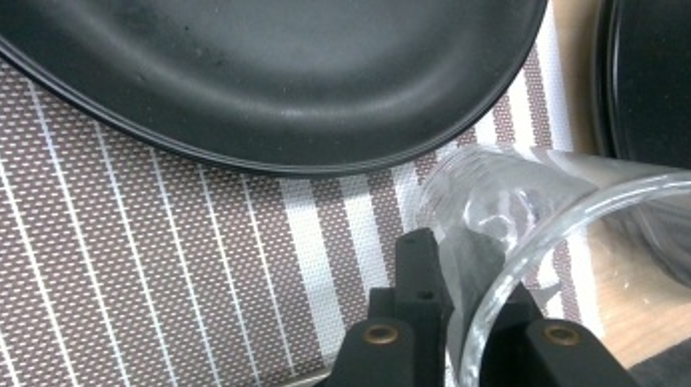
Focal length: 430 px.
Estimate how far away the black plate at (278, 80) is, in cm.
13.4
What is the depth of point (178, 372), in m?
0.15
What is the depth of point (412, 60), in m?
0.17
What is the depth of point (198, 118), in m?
0.13
